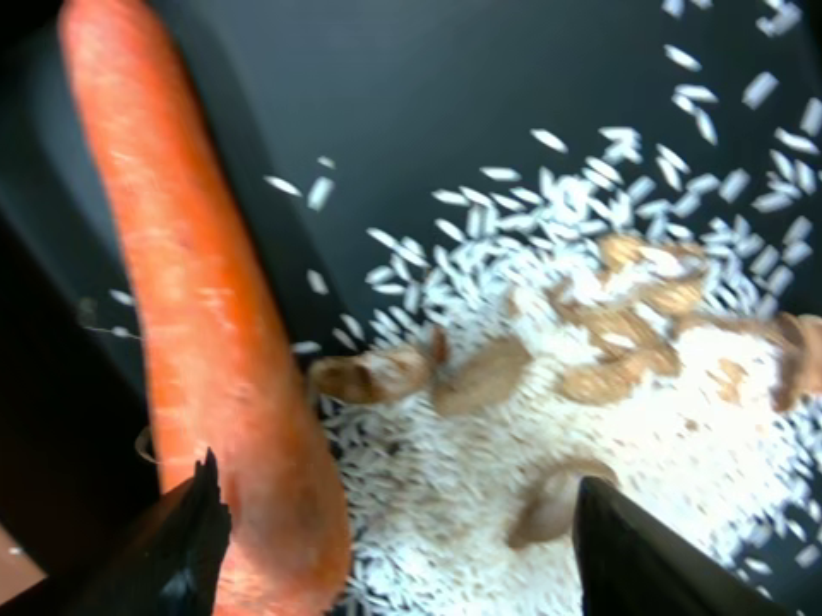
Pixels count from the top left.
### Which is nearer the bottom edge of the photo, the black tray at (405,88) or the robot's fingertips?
The robot's fingertips are nearer the bottom of the photo than the black tray at (405,88).

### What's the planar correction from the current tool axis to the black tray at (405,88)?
Shift 0.2 cm to the right and 6.3 cm up.

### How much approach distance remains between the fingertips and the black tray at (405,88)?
The black tray at (405,88) is 5.2 cm ahead.

